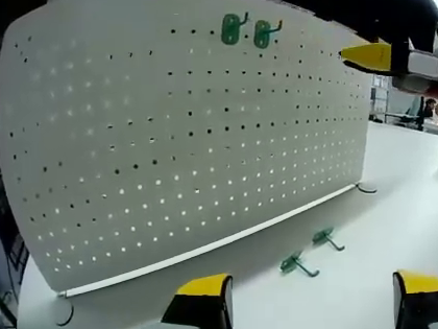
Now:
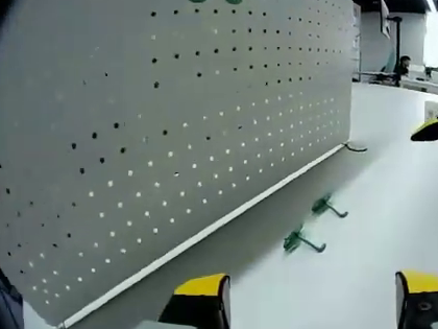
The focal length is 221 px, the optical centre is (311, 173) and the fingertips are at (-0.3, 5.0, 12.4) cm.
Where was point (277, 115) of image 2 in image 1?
[293, 152]
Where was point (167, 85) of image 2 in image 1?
[197, 114]
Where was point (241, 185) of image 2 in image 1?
[253, 210]
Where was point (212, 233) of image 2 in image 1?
[218, 247]
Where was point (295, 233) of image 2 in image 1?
[292, 258]
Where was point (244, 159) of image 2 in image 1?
[258, 187]
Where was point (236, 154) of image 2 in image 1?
[251, 181]
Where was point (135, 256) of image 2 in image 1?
[148, 251]
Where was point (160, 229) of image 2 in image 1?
[175, 234]
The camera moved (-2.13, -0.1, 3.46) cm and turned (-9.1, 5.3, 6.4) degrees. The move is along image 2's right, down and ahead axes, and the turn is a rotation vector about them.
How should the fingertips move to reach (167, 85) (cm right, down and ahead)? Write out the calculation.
Match in image 1: (197, 114)
Lens distortion: too large to triangulate
Depth ~ 17.9 cm
Right of the camera ~ -14.8 cm
Down from the camera ~ -9.1 cm
Offset = (right, down, depth) - fingertips = (-14.8, -9.1, 17.9) - (-0.3, 5.0, 12.4) = (-14.5, -14.1, 5.5) cm
Between the fingers? no
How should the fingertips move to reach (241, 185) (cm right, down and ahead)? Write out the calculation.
Match in image 1: (253, 210)
Lens distortion: small
Corrected for the turn = (253, 210) rotated by (9.1, -5.3, -6.4) degrees = (234, 183)
Parallax in x = 234 - 241 = -7 px, too small to triangulate
Depth ~ 31.1 cm
Right of the camera ~ -10.2 cm
Down from the camera ~ 1.8 cm
Offset = (right, down, depth) - fingertips = (-10.2, 1.8, 31.1) - (-0.3, 5.0, 12.4) = (-9.9, -3.2, 18.7) cm
Between the fingers? no
